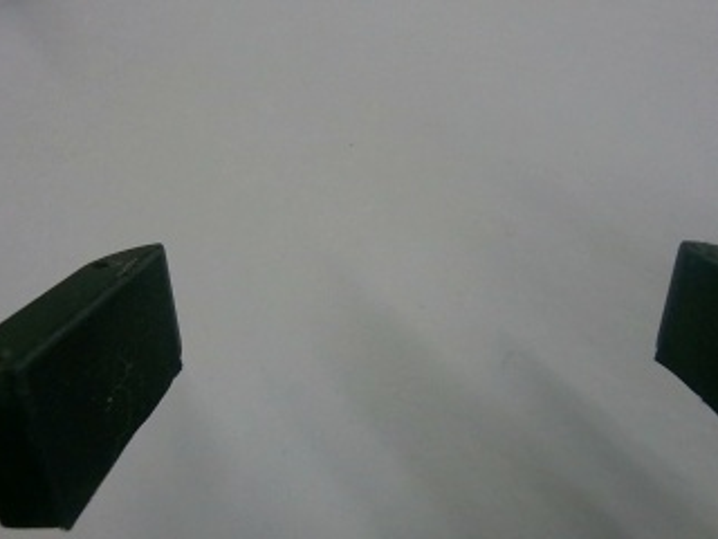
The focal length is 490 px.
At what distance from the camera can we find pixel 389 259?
0.158 metres

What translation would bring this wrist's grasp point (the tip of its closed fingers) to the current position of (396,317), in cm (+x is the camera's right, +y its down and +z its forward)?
(-0.3, 0.6, 3.5)

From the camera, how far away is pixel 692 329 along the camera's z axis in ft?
0.261

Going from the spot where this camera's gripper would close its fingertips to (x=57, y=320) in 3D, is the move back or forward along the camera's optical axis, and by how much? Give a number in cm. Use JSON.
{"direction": "back", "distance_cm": 4.8}

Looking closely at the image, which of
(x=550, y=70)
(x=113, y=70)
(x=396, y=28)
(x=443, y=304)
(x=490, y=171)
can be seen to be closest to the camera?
(x=443, y=304)

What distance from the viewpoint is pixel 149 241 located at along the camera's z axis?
0.182 metres

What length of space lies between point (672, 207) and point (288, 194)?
0.427 ft

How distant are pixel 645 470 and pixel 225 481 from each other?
10.6cm

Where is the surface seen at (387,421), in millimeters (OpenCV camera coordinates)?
(8, 41, 131)

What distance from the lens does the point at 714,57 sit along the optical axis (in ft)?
0.592

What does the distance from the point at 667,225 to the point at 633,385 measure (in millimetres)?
55

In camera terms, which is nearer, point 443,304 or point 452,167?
point 443,304

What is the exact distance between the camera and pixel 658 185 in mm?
156

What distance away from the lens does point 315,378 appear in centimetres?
14.1

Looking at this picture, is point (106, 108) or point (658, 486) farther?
point (106, 108)

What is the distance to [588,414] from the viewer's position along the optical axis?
12.2cm

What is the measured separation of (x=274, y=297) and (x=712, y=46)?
19.4 centimetres

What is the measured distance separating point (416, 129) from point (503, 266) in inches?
2.75

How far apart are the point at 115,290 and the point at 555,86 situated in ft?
0.584

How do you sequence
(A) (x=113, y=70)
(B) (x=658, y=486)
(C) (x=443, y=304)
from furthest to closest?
(A) (x=113, y=70) > (C) (x=443, y=304) > (B) (x=658, y=486)

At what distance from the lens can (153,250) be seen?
0.083 metres

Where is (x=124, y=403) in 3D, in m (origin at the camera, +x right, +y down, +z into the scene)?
(-0.035, 0.020, 0.074)

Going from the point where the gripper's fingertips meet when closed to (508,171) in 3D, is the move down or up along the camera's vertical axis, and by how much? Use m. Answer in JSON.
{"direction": "up", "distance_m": 0.043}

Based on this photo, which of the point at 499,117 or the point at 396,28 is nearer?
the point at 499,117

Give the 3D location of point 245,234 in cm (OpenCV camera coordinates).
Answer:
(-4.0, -1.2, 17.5)

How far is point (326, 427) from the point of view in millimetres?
133

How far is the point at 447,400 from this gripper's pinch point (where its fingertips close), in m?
0.035
